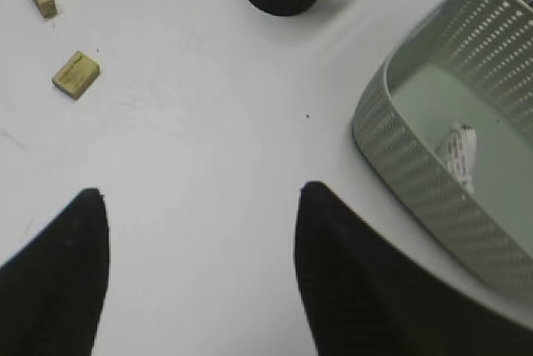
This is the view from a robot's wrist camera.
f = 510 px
Prompt: For alignment with the small yellowish eraser at (x=78, y=73), is a rightward move of the end effector required? Answer yes or no.
Response: no

Prompt: Are my finger tips less than 90 centimeters off from the basket at (x=469, y=65)? Answer yes or no.
Response: yes

Prompt: How far ahead of your fingertips is the small yellowish eraser at (x=78, y=73), counting only the way the gripper faces? Use cm. Tell me briefly.
Response: Still 27.1 centimeters.

